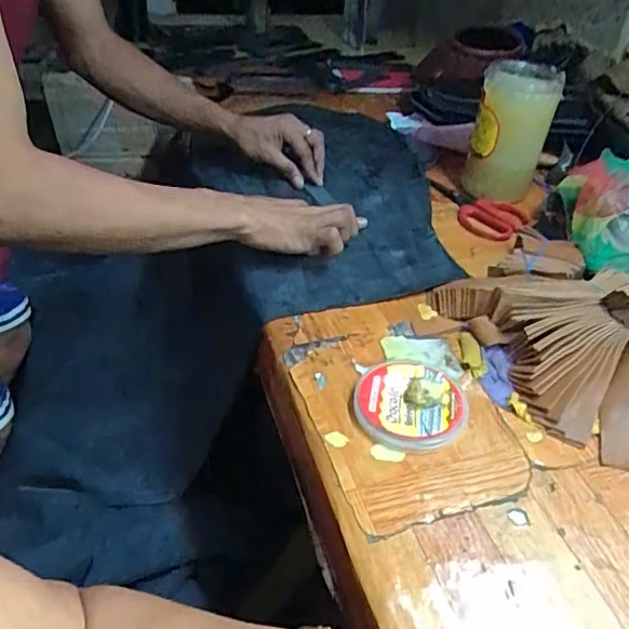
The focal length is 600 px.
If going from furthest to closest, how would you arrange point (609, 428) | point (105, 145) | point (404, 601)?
point (105, 145) → point (609, 428) → point (404, 601)

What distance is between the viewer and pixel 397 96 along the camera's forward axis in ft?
3.807

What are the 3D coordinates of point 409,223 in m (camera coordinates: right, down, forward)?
(0.123, -0.119, 0.785)

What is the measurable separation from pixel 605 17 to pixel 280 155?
0.637 metres

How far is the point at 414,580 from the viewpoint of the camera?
0.407 m

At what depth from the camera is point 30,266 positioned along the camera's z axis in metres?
1.046

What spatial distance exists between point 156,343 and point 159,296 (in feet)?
0.314

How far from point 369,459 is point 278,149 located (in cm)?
50.9

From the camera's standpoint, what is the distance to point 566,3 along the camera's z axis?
3.573 feet

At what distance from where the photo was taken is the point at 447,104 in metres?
1.048

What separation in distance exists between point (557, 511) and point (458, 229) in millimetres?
421

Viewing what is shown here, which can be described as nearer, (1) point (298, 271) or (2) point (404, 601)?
(2) point (404, 601)

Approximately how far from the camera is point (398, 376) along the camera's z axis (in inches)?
21.36

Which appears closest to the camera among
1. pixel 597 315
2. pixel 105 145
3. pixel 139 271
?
pixel 597 315

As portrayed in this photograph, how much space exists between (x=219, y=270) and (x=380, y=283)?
1.083ft

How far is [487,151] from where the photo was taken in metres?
0.816

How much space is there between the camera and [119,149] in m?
1.330

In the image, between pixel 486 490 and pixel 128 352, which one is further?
pixel 128 352

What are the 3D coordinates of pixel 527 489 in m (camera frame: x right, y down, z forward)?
(0.166, 0.136, 0.470)

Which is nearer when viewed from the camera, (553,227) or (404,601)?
(404,601)

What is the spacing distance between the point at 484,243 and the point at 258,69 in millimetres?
778

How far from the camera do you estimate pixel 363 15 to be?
4.553 ft

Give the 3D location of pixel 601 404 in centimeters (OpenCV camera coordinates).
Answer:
(25.1, 7.9, 52.8)
